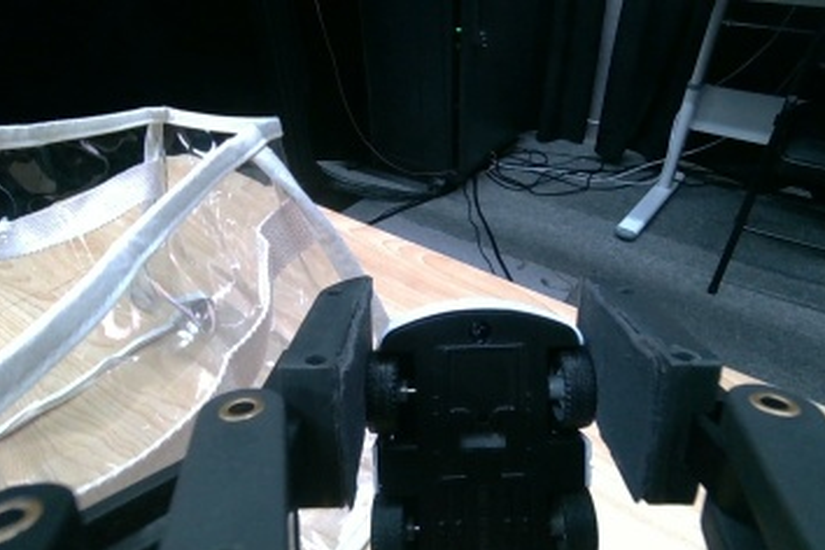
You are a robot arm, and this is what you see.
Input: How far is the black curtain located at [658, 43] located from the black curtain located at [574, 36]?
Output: roughly 0.297 m
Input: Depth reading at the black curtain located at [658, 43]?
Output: roughly 1.667 m
